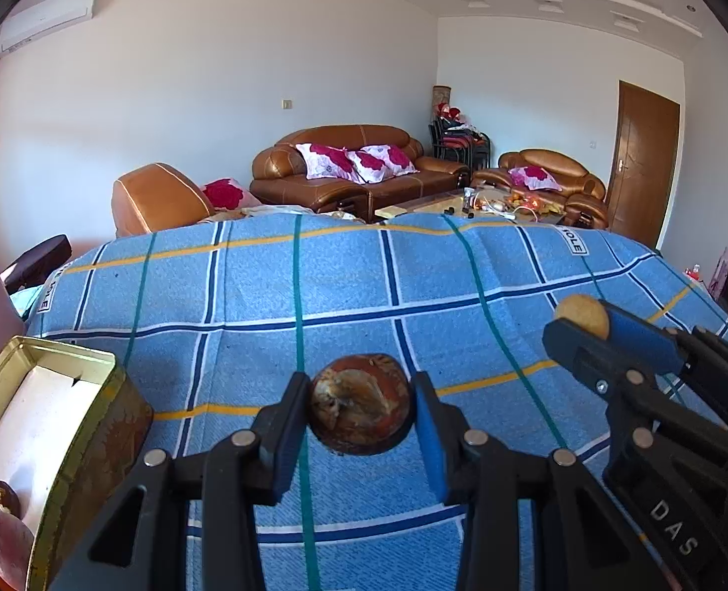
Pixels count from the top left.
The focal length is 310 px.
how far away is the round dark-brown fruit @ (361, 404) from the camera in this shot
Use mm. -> It's roughly 98 millimeters from the lens.
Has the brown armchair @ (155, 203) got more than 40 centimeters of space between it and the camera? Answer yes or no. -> yes
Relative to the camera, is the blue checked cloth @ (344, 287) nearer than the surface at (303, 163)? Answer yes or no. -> yes
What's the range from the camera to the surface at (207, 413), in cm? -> That's 16.6 centimeters.
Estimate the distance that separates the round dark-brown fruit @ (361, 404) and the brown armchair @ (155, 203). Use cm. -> It comes to 118.6 centimeters.
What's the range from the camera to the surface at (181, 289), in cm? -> Approximately 23.8 centimeters.
